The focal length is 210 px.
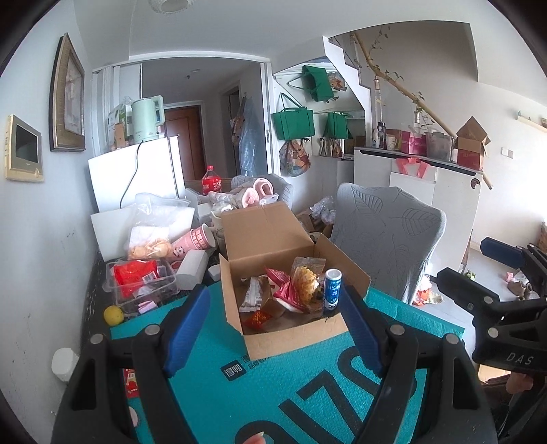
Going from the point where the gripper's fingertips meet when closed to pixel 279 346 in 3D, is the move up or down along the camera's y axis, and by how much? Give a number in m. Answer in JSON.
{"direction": "down", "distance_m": 0.174}

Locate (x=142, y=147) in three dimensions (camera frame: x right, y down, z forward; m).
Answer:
(-0.659, -0.423, 0.849)

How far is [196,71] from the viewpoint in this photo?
173.4 cm

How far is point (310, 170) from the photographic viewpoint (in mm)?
2421

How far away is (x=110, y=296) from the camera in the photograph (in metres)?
0.497

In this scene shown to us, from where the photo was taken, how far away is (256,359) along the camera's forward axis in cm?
34.7

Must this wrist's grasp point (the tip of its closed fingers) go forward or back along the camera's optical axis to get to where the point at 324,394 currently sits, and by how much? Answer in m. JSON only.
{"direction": "forward", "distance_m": 0.136}

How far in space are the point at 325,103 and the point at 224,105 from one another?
162.1cm

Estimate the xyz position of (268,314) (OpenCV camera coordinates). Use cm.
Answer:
(-0.9, 17.3, 41.4)

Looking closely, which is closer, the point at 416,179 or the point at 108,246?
the point at 108,246

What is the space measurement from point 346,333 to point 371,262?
36.6 cm

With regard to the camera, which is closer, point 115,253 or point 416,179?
point 115,253

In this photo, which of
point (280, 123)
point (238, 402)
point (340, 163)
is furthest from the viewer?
point (340, 163)

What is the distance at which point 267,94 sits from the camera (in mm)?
1815

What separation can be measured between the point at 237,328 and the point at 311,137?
2.465 m

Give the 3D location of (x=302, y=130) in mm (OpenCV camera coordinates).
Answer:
(311, -1059, 2010)

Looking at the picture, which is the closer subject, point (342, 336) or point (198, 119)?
point (342, 336)

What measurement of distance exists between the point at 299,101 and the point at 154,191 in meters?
1.912

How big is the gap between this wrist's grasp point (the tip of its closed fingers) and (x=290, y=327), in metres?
0.305

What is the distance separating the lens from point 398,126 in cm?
158.6

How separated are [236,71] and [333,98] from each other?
129.4cm

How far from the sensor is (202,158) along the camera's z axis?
3817 millimetres

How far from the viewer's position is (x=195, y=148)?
3.657m

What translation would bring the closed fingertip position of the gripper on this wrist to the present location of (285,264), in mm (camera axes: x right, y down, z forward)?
(34, 56, 431)

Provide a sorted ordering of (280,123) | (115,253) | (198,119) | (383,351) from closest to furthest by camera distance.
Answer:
(383,351) → (115,253) → (280,123) → (198,119)

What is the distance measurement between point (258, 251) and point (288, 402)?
36.8 cm

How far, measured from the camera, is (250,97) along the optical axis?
2067mm
